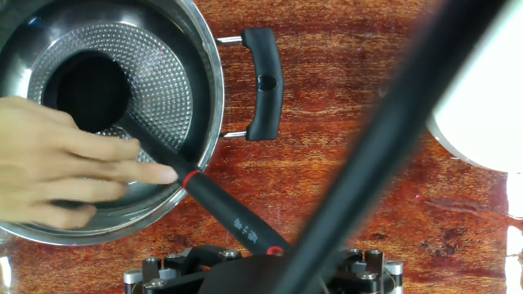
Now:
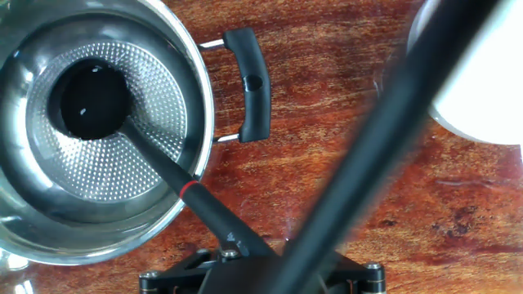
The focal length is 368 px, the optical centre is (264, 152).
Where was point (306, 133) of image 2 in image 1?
[309, 139]
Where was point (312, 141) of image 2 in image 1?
[314, 148]
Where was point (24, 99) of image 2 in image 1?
[29, 70]
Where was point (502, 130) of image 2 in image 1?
[501, 157]
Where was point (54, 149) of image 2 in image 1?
hidden
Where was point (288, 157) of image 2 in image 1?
[288, 160]
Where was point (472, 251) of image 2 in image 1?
[457, 273]
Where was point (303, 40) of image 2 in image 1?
[316, 47]
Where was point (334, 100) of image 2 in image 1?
[340, 110]
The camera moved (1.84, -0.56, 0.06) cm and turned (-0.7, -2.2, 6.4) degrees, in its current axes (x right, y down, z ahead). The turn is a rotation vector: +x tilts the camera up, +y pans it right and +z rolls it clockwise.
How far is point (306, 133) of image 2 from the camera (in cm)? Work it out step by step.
In image 1: (309, 139)
Lens distortion: small
Corrected for the turn = (309, 139) rotated by (0.7, 2.2, -6.4) degrees = (321, 129)
Parallax in x = 321 - 306 = 15 px
Pixels from centre = 321 - 264 = 57 px
Depth = (focal length × move right - pixels from centre × move ahead) / parallax = (368 × 1.84 - 57 × 0.06) / 15 = (677.12 - 3.42) / 15 = 673.7 / 15 = 44.9 cm
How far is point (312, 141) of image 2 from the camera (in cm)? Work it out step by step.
In image 1: (314, 148)
Lens distortion: small
Corrected for the turn = (314, 148) rotated by (0.7, 2.2, -6.4) degrees = (327, 137)
Parallax in x = 327 - 312 = 15 px
Pixels from centre = 327 - 264 = 63 px
Depth = (focal length × move right - pixels from centre × move ahead) / parallax = (368 × 1.84 - 63 × 0.06) / 15 = (677.12 - 3.78) / 15 = 673.34 / 15 = 44.9 cm
